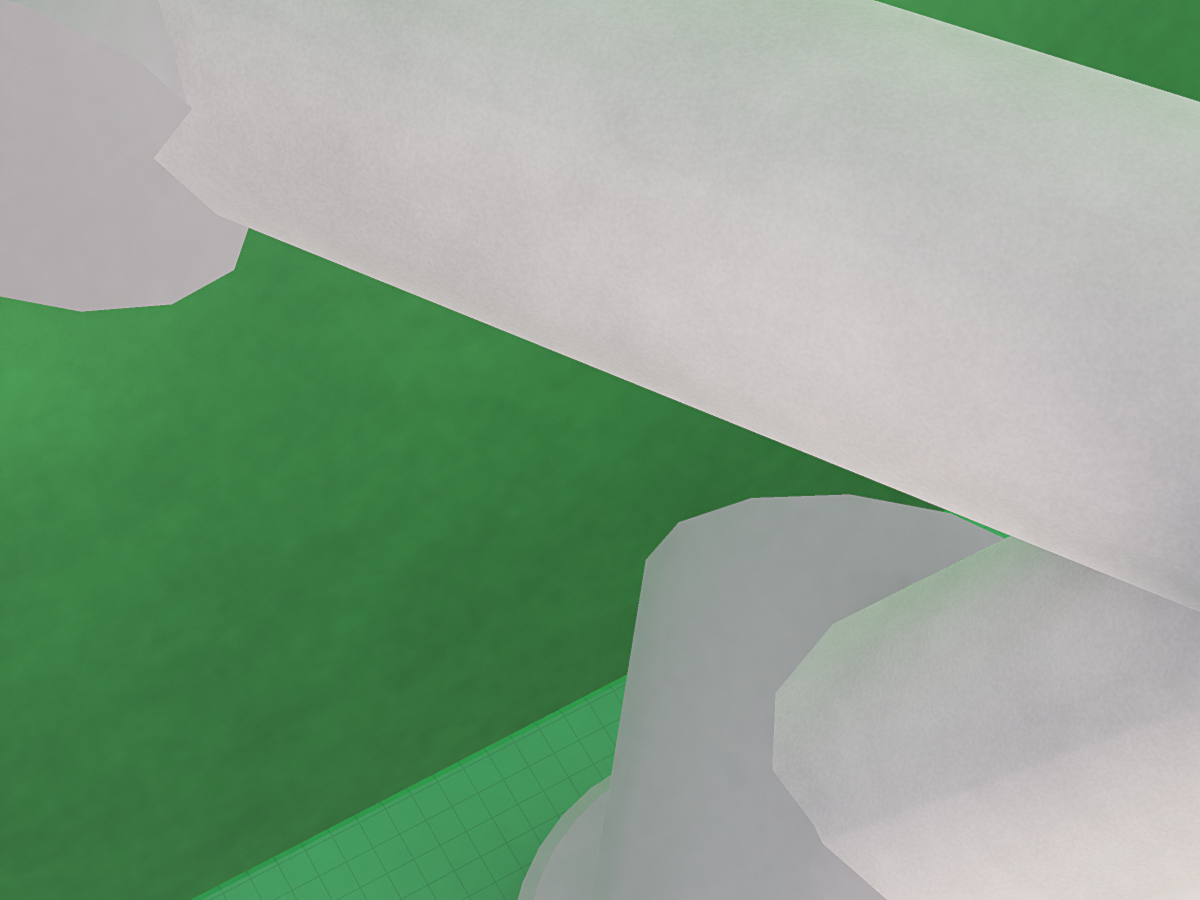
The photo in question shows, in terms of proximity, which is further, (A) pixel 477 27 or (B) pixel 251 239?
(B) pixel 251 239

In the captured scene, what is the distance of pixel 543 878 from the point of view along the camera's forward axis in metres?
0.541

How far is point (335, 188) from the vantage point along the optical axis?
1.126ft

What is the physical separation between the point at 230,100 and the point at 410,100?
3.5 cm

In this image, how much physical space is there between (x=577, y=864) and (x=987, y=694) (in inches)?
8.50

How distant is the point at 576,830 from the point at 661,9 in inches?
11.06

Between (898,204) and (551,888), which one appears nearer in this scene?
(898,204)

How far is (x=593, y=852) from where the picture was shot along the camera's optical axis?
0.545m

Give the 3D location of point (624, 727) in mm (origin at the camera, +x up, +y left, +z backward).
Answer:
(-58, -5, -439)

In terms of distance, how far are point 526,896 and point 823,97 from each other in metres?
0.290

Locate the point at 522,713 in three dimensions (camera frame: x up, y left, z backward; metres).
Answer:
(-0.155, 0.046, -1.242)

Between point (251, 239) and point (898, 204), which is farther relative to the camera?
point (251, 239)

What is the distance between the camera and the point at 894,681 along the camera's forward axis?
1.224 feet

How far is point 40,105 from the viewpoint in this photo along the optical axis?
0.356m

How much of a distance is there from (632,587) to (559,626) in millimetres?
46

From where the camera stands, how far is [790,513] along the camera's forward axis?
0.427 m

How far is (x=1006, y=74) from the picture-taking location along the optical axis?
308mm

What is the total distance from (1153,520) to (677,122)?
0.090 metres

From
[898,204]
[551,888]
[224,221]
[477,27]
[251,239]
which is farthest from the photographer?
[251,239]

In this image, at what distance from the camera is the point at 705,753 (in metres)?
0.406

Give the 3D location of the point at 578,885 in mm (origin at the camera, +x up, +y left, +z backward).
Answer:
(-111, 5, -541)

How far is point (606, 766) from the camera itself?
23.39 inches

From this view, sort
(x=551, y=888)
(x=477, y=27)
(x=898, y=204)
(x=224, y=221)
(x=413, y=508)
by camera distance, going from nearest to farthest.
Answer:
1. (x=898, y=204)
2. (x=477, y=27)
3. (x=224, y=221)
4. (x=551, y=888)
5. (x=413, y=508)
